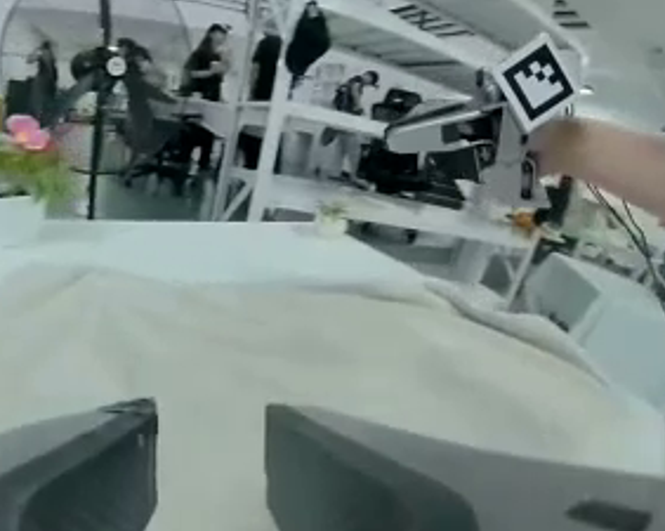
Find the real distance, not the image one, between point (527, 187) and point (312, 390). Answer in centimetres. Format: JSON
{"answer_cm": 29.7}

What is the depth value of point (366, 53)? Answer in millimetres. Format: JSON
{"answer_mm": 1908}

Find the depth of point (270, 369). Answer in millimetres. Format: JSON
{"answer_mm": 289}

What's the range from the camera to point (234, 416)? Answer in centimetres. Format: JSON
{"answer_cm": 22.9}

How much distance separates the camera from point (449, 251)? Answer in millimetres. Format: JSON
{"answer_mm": 3096}

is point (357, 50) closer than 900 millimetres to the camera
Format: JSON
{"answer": false}

